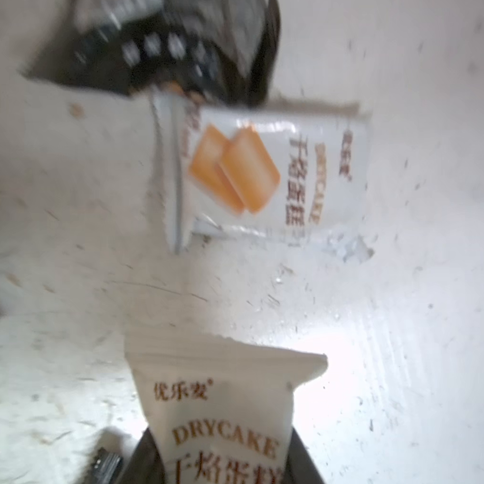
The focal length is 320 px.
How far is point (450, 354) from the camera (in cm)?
14.7
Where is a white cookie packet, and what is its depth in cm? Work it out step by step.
Position in the image: (264, 174)
Endpoints: (163, 172), (365, 181)
Apparent span = √((365 − 163)² + (181 − 172)²) = 202 px
True span ≈ 7.6 cm
Distance from the camera = focal length × true span ÷ apparent span = 320 × 7.6 ÷ 202 = 12.0 cm
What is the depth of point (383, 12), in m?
0.12
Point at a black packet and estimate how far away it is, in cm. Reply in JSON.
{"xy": [182, 50], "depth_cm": 10.1}
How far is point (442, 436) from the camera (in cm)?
15.2
